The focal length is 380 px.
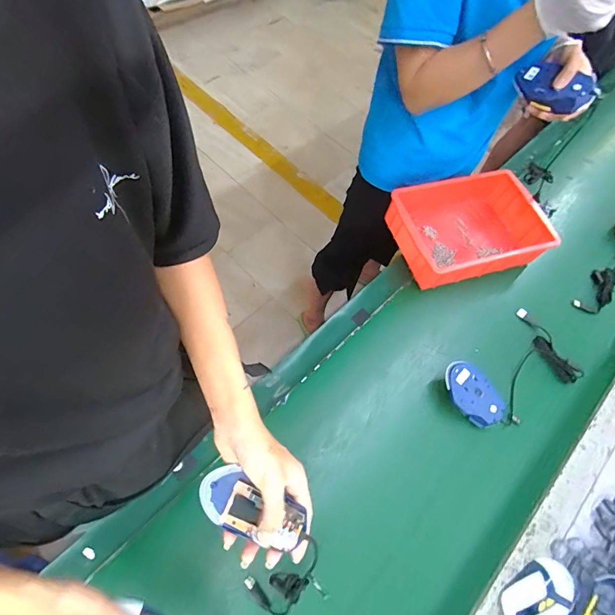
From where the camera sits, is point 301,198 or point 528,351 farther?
point 301,198

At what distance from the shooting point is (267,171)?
187.6 cm

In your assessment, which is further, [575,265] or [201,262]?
[575,265]

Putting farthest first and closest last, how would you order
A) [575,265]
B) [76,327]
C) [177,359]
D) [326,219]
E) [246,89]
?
1. [246,89]
2. [326,219]
3. [575,265]
4. [177,359]
5. [76,327]

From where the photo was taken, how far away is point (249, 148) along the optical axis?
1882mm

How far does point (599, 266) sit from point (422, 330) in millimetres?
445

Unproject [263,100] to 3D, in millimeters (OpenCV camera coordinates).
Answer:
(-238, -1110, 2066)

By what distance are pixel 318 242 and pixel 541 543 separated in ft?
4.39

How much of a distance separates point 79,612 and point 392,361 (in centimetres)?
54.1

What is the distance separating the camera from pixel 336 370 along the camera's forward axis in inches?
27.06

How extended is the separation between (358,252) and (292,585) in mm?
778

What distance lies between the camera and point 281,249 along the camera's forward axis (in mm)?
1620

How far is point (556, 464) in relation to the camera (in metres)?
0.65

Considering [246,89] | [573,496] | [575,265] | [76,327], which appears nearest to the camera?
[76,327]

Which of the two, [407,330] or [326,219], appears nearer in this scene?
[407,330]

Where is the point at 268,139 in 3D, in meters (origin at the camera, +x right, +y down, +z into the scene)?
(-0.206, -0.878, 2.011)

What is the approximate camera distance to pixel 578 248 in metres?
0.88

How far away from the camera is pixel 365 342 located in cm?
71.6

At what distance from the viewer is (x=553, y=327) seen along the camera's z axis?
2.492 feet

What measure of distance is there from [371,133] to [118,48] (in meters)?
0.70

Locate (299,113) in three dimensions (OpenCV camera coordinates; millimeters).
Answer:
(-45, -1026, 2041)

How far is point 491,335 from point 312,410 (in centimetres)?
37.3

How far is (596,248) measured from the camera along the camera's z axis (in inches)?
34.96
